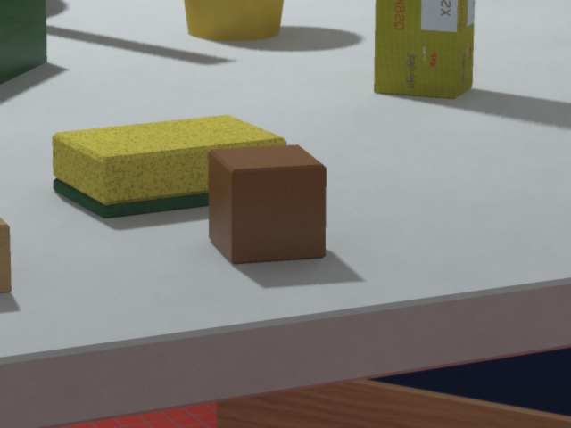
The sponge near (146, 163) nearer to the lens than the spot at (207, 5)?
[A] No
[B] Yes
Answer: [B] Yes
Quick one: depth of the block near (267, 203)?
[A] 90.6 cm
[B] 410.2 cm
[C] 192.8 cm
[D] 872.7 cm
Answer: [A] 90.6 cm
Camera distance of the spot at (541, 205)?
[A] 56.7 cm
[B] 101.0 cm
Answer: [B] 101.0 cm
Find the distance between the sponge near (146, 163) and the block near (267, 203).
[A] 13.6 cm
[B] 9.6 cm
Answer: [B] 9.6 cm
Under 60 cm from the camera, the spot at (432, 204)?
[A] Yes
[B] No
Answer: [B] No
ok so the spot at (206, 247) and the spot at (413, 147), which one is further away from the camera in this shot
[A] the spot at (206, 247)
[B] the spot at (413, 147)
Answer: [B] the spot at (413, 147)
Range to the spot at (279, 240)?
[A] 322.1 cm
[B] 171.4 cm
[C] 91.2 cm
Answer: [C] 91.2 cm
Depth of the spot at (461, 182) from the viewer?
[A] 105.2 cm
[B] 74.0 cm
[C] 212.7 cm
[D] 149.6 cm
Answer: [A] 105.2 cm
